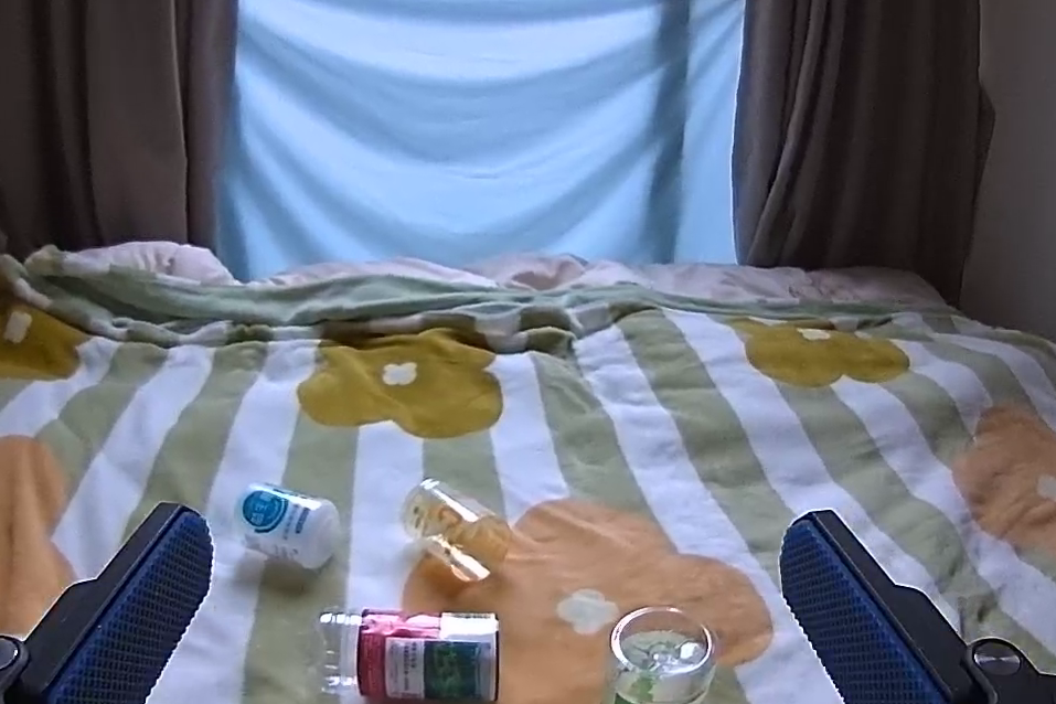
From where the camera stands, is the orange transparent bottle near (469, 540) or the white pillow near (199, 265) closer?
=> the orange transparent bottle
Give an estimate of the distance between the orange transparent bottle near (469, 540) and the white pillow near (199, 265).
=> 66.6 centimeters
